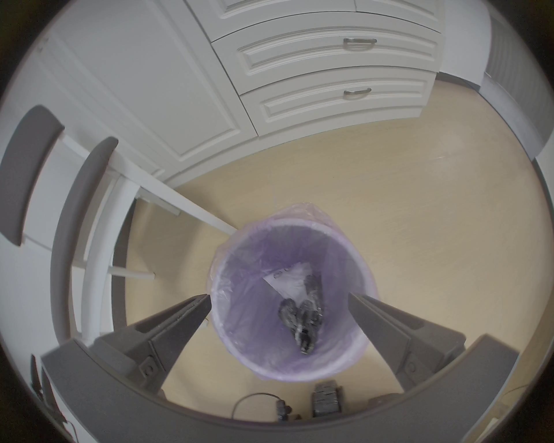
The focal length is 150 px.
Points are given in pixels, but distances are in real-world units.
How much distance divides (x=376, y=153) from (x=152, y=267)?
1107 millimetres

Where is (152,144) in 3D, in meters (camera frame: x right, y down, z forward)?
(-0.484, -0.302, 0.433)

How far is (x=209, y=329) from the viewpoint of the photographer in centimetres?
42.0

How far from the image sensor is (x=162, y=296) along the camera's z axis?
513mm

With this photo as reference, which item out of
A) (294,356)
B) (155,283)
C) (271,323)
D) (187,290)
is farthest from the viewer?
(155,283)

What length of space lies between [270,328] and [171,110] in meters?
0.658

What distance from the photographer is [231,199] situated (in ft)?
1.874

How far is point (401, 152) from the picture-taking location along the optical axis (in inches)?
17.37

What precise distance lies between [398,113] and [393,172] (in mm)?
345

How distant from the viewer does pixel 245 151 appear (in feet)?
1.984

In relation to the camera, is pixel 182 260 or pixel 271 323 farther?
pixel 182 260

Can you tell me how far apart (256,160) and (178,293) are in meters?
0.638

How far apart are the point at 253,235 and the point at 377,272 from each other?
35.9 cm

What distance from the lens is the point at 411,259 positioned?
334 millimetres

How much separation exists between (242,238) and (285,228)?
0.216 ft

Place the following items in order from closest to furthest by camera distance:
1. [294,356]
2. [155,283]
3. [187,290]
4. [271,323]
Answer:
[294,356]
[271,323]
[187,290]
[155,283]

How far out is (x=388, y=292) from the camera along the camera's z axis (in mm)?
327

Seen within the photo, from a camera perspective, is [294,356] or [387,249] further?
[387,249]

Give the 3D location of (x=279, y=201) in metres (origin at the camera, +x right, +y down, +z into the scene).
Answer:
(0.009, -0.071, 0.510)

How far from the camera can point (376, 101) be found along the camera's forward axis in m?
0.414

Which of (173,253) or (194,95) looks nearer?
(194,95)

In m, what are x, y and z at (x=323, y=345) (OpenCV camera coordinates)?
(0.069, 0.182, 0.175)

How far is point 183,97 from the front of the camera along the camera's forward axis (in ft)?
1.072
